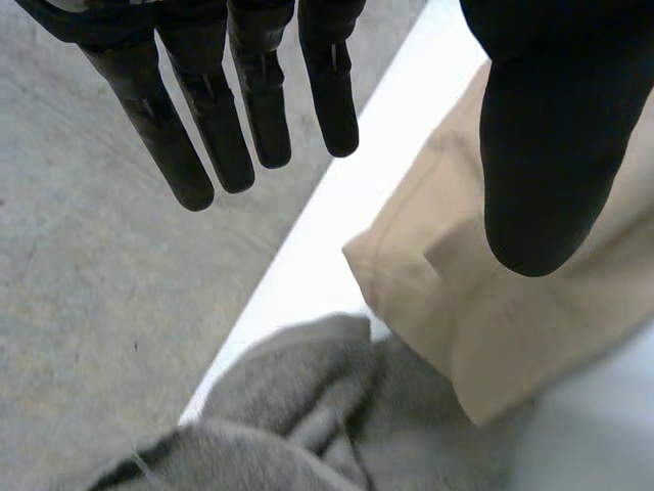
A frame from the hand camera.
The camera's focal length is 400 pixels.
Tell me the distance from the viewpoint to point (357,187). Estimated at 49.6 cm.
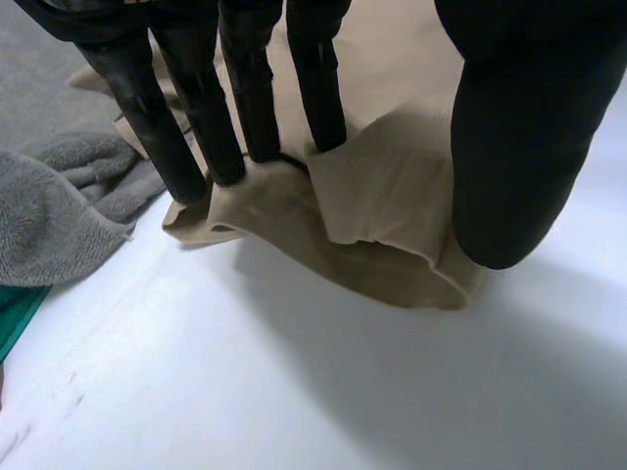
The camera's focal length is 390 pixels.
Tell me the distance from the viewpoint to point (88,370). Estimated at 23.1 cm.
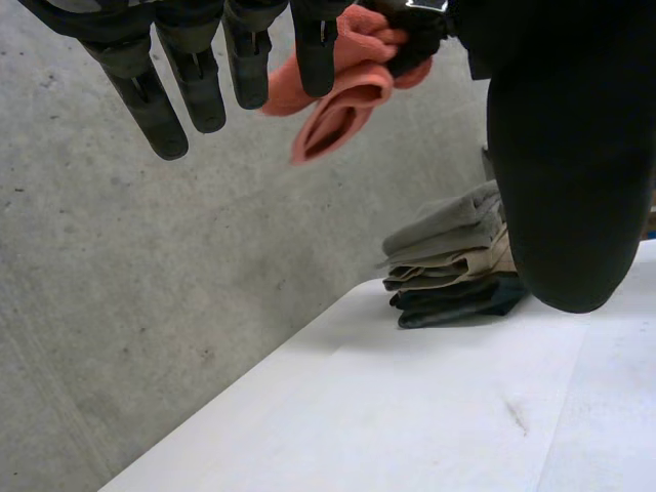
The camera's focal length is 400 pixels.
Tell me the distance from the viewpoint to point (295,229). Estimated at 89.7 cm.
